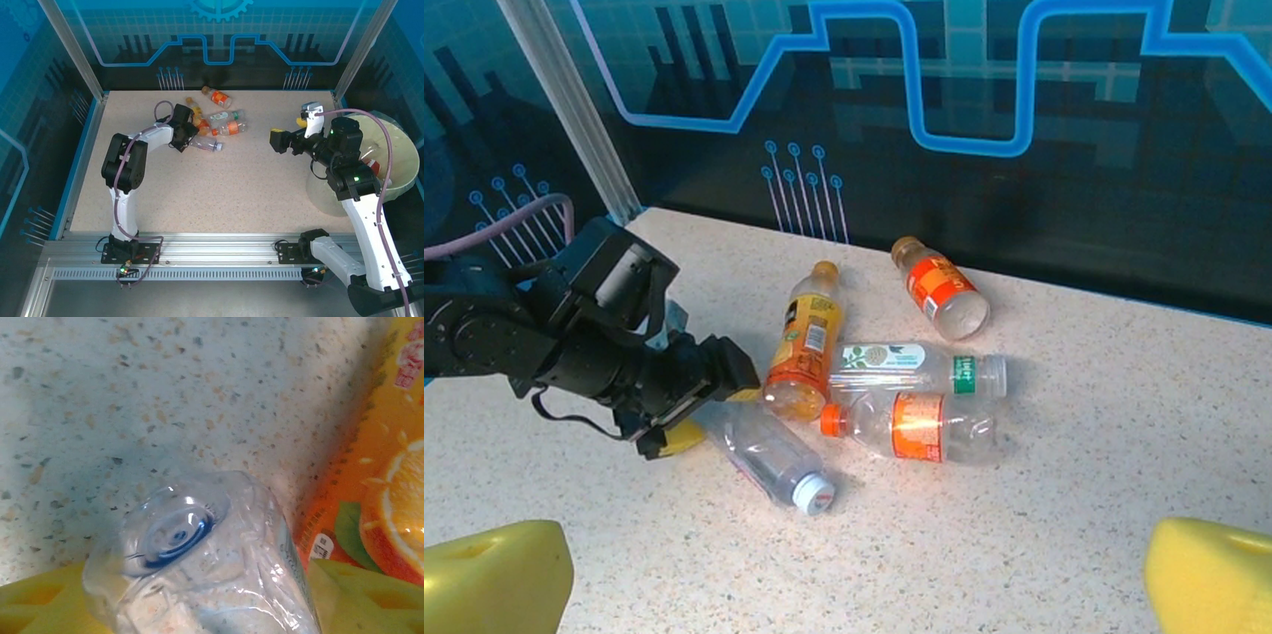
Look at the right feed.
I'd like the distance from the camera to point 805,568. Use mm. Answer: about 461 mm
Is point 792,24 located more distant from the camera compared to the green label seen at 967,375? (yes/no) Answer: yes
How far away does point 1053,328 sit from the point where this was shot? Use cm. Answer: about 60.9 cm
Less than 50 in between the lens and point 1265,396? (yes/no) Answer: yes
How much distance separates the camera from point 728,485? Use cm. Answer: about 53.2 cm
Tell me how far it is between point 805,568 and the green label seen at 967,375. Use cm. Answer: about 21.2 cm
